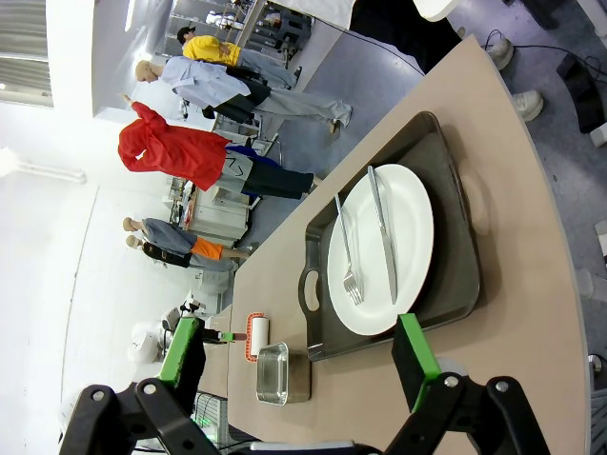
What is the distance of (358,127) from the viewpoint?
2417 millimetres

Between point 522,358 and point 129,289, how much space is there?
17.472ft

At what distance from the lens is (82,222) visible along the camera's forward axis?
458.4cm

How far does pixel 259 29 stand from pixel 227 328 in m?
3.797

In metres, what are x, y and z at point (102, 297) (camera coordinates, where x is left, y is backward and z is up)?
(2.947, -4.410, -1.014)

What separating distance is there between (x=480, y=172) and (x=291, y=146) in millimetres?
3522

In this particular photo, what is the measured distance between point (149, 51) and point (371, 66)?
4.493m

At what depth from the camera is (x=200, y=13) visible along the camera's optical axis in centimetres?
483.5

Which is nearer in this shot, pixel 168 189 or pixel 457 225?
pixel 457 225

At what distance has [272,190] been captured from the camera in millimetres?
2828

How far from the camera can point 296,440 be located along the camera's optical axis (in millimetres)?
629

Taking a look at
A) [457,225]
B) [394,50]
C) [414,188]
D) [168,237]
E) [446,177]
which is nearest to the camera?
[457,225]

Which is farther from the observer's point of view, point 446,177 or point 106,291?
point 106,291

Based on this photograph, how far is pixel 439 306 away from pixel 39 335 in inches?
202.80

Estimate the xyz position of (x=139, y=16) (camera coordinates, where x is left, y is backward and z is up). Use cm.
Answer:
(224.2, -374.4, 290.0)

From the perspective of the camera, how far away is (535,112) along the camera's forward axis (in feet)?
3.506

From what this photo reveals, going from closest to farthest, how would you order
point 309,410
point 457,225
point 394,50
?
point 457,225, point 309,410, point 394,50

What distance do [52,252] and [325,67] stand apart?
175.47 inches

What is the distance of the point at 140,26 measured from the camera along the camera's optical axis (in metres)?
3.977

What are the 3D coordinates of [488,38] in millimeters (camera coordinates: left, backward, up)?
(-897, -1339, 926)

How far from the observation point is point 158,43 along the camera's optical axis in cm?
523.0

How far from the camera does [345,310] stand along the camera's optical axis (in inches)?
21.47

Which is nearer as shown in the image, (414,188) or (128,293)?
(414,188)
